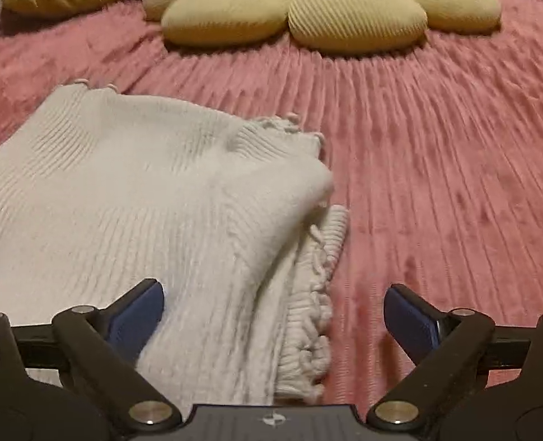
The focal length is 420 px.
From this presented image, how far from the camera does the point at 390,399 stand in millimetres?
62

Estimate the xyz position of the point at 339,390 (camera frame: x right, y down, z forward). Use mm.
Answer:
(26, 67, 153)

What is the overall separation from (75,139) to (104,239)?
12.6 centimetres

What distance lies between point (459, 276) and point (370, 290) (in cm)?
4.6

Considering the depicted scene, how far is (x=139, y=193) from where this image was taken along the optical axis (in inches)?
7.65

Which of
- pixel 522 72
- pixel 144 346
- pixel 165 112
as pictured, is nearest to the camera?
pixel 144 346

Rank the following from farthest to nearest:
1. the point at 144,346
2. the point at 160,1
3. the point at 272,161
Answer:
the point at 160,1 > the point at 272,161 > the point at 144,346

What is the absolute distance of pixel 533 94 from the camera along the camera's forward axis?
0.31 metres

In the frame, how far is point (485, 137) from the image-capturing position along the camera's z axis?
0.28 metres

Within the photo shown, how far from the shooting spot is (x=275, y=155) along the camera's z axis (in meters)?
0.24

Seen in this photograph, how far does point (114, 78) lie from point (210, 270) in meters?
0.34

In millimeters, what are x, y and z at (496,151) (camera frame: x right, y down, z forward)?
(157, -46, 259)

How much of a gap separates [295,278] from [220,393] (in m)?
0.07

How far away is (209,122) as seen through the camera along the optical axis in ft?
0.84

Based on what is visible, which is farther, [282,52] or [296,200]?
[282,52]

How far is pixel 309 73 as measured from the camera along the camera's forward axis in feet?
1.22

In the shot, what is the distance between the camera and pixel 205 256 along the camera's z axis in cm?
14.9

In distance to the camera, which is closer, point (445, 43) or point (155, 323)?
point (155, 323)

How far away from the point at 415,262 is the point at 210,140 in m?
0.14

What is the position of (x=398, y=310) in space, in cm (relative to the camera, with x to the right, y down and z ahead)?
(3.8, 2.8, 12.1)

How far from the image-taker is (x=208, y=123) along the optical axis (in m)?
0.26

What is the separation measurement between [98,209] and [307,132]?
16.9 cm

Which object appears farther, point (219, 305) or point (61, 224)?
point (61, 224)
